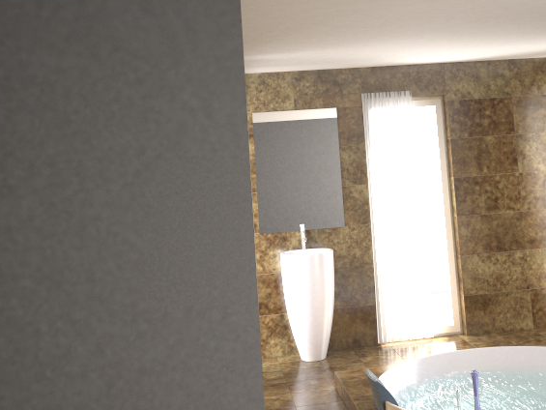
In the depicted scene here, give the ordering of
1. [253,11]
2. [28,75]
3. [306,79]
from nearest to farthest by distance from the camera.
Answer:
[28,75] < [253,11] < [306,79]

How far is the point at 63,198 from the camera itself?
12.0 feet

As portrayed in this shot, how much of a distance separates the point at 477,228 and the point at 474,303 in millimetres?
670

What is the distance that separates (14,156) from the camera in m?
3.64

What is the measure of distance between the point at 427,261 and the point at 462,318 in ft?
8.23

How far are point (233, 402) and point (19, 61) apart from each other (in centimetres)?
172

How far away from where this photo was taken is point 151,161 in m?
3.69

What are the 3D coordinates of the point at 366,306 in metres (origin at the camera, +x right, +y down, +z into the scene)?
(0.85, 0.88, 7.70)

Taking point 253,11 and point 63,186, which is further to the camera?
point 253,11

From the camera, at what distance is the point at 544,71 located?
772cm

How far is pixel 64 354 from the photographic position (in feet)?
12.2

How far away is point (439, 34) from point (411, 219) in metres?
2.40

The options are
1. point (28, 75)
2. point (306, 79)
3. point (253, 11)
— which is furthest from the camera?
point (306, 79)

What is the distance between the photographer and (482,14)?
4.87 meters

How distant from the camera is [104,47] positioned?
12.0 feet

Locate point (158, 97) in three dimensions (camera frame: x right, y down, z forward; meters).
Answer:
(-0.50, -0.47, 3.68)

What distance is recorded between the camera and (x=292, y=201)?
758 cm

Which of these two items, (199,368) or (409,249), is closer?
(199,368)

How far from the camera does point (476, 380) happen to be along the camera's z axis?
4.56 m

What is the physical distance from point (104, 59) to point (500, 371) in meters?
3.94

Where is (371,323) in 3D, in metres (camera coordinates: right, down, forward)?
(0.89, 1.04, 7.70)

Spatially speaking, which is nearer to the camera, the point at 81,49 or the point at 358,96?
the point at 81,49

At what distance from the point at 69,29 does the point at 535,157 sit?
17.5ft
